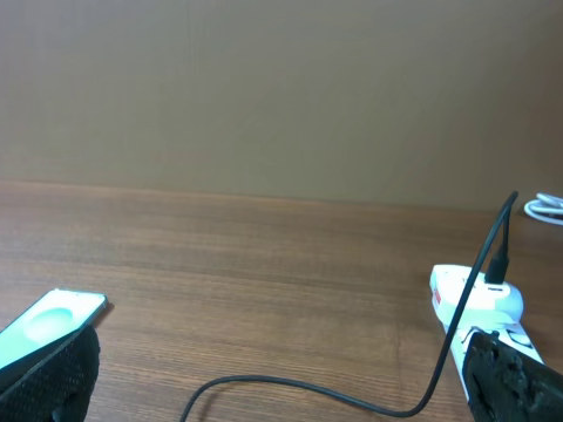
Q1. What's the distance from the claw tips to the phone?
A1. 35.1 centimetres

